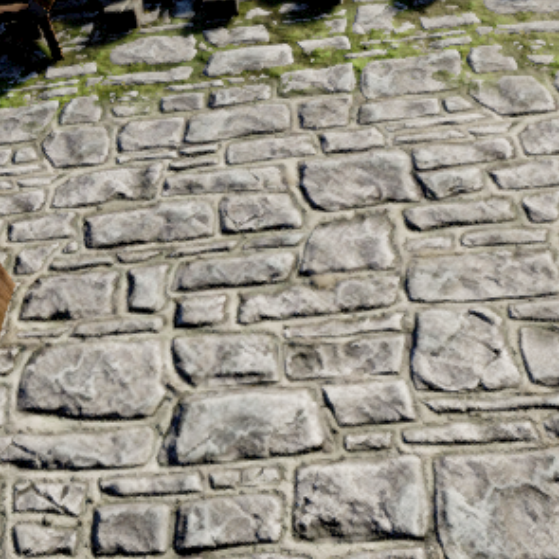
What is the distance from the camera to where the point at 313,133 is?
4.83m

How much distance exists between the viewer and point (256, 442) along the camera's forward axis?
3.25 m

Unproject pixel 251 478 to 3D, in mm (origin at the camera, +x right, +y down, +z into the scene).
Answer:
(-156, 1041, 3124)

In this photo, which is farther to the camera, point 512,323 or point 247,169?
point 247,169

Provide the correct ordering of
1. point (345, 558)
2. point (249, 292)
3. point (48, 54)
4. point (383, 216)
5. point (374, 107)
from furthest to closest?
point (48, 54) → point (374, 107) → point (383, 216) → point (249, 292) → point (345, 558)

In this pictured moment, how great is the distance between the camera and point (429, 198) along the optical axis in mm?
4293

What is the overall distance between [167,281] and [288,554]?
1.90 m

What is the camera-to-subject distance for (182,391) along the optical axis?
3.47 m

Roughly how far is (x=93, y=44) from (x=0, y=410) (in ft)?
13.0

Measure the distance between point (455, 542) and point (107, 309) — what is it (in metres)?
2.44

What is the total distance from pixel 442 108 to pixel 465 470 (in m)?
2.94

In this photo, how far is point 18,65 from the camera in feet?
19.2

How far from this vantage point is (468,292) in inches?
148

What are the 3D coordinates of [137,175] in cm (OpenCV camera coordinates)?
(-112, -81, 469)

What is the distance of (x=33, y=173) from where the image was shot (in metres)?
4.81

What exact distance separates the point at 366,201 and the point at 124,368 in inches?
79.4

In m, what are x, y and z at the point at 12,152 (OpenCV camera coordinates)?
(-2.25, -1.06, 5.00)

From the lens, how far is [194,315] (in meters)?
3.81

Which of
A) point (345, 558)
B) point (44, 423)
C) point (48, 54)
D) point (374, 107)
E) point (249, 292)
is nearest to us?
point (345, 558)

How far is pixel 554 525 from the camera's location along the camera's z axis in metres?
2.89

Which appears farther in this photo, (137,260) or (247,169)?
(247,169)

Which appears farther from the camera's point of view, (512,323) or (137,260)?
(137,260)

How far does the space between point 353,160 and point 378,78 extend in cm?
104
